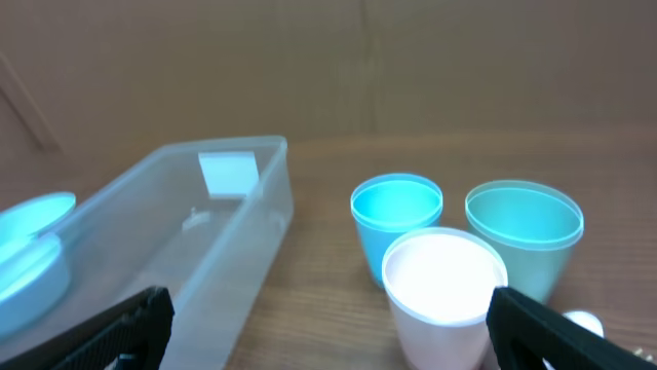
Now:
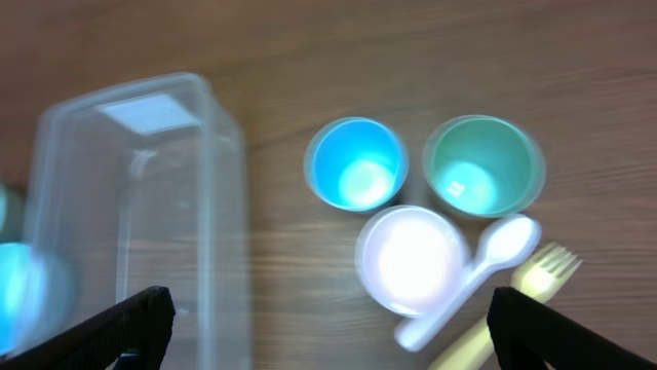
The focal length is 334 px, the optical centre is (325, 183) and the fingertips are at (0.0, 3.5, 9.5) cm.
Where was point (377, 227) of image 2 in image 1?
[407, 242]
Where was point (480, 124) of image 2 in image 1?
[515, 193]
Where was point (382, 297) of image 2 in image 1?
[398, 300]
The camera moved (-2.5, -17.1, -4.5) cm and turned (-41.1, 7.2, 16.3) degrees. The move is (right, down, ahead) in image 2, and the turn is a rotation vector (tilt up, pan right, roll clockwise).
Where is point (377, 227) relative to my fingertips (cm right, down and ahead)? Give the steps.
In image 1: (407, 242)
Lens distortion: small
With the camera's turn undone = (407, 242) rotated by (41.1, -7.2, -16.3) degrees = (349, -38)
Parallax in y = -38 - 227 = -265 px
Pixels from centre = -38 - 183 = -221 px
Depth = (focal length × move down - pixels from centre × move ahead) / parallax = (334 × (-17.1) - (-221) × (-4.5)) / (-265) = (-5711.4 - 994.5) / (-265) = -6705.9 / (-265) = 25.3 cm
Right of the camera = (x - centre x) × depth / focal length = (377 - 325) × 25.3 / 334 = 3.9 cm
Down from the camera = (y - centre y) × depth / focal length = (227 - 183) × 25.3 / 334 = 3.3 cm
From the fingertips = (right, down, depth) - fingertips = (3.9, 3.3, 25.3) - (0.0, 3.5, 9.5) = (3.9, -0.2, 15.8) cm
Would closing now pinch that exact spot? no
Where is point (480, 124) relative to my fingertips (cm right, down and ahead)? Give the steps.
In image 1: (515, 193)
Lens distortion: small
With the camera's turn undone = (515, 193) rotated by (41.1, -7.2, -16.3) degrees = (471, -151)
Parallax in y = -151 - 124 = -275 px
Pixels from centre = -151 - 183 = -334 px
Depth = (focal length × move down - pixels from centre × move ahead) / parallax = (334 × (-17.1) - (-334) × (-4.5)) / (-275) = (-5711.4 - 1503) / (-275) = -7214.4 / (-275) = 26.2 cm
Right of the camera = (x - centre x) × depth / focal length = (480 - 325) × 26.2 / 334 = 12.2 cm
Down from the camera = (y - centre y) × depth / focal length = (124 - 183) × 26.2 / 334 = -4.6 cm
From the fingertips = (right, down, depth) - fingertips = (12.2, -4.6, 26.2) - (0.0, 3.5, 9.5) = (12.2, -8.1, 16.7) cm
Would closing now pinch that exact spot? no
